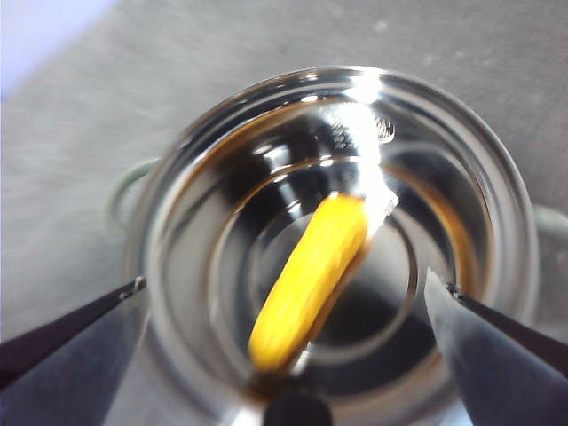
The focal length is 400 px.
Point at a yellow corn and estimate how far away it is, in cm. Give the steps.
Position in the image: (311, 276)
Opposite edges: (257, 368), (356, 198)
Span in the image = sqrt((356 - 257)^2 + (368 - 198)^2) = 197 px
Real span ≈ 13.2 cm
Distance from the camera = focal length * real span / span in the image = 400 * 13.2 / 197 = 26.8 cm
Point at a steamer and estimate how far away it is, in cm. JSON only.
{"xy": [178, 177], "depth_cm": 29.2}
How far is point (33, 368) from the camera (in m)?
0.077
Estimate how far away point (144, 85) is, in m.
0.532
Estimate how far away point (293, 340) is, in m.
0.252
